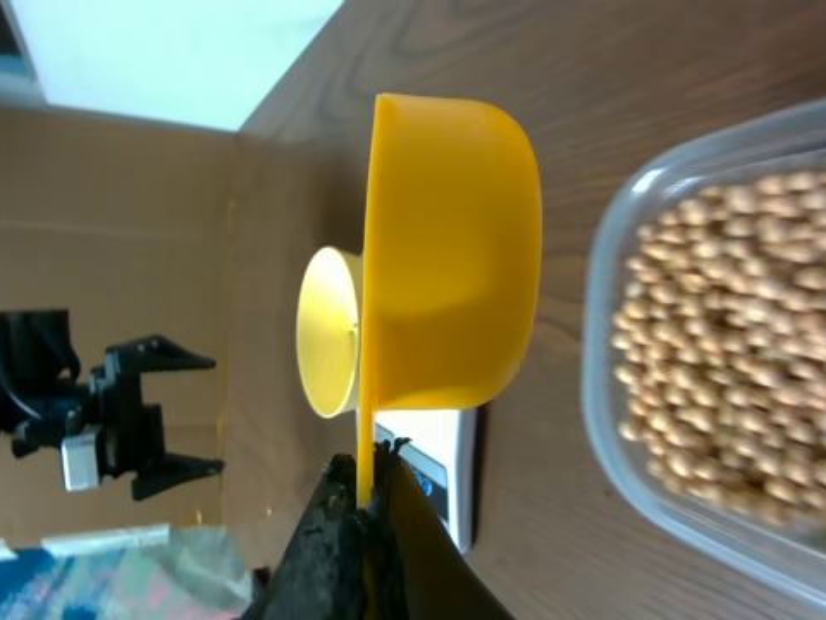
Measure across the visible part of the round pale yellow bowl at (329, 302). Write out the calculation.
Real span ≈ 12.1 cm
Opposite edges: (324, 415), (331, 248)
Span in the image = √((331 - 324)² + (415 - 248)²) = 167 px
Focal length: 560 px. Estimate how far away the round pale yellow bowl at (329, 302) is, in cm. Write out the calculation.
Distance from the camera = focal length × real span / span in the image = 560 × 12.1 / 167 = 40.6 cm
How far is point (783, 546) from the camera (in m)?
0.139
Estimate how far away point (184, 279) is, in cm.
109.6
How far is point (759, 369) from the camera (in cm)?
15.6
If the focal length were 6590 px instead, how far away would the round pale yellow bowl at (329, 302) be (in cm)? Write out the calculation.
Distance from the camera = focal length × real span / span in the image = 6590 × 12.1 / 167 = 477.5 cm
